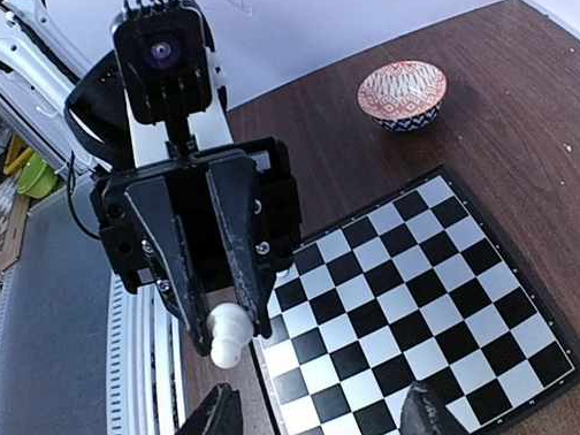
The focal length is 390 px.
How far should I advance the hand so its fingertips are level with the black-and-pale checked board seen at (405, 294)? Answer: 23.1 centimeters.
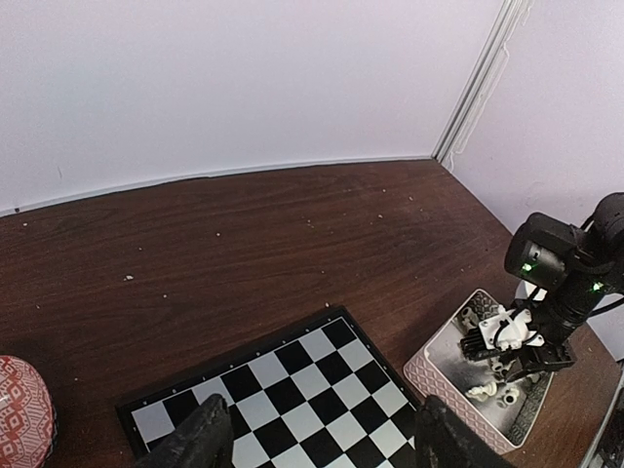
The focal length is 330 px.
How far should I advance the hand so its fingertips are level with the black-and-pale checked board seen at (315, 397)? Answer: 15.1 centimeters.
